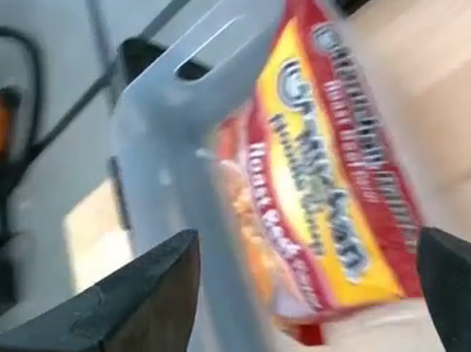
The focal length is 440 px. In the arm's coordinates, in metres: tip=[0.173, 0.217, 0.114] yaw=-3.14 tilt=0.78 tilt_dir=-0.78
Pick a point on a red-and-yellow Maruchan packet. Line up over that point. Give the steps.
Red-and-yellow Maruchan packet: at (325, 172)
Where the gripper would land: (402, 252)
Error right in the image ≈ -0.030 m
Error up in the image ≈ 0.033 m
Image right, in the arm's axes = (cos(yaw), sin(yaw)) = (cos(-3.14), sin(-3.14)) = (-1.000, -0.002)
Image up, in the arm's axes = (-sin(yaw), cos(yaw)) = (0.002, -1.000)
Move = error right * image right + error up * image up = -0.030 * (-1.000, -0.002) + 0.033 * (0.002, -1.000) = (0.030, -0.033) m
Goal = tip + move = (0.173, 0.217) + (0.030, -0.033) = (0.203, 0.184) m
Distance to move = sqrt(0.030^2 + (-0.033)^2) = 0.045 m
Lined up before moving (within 0.02 m)? 0.045 >= 0.02, so no
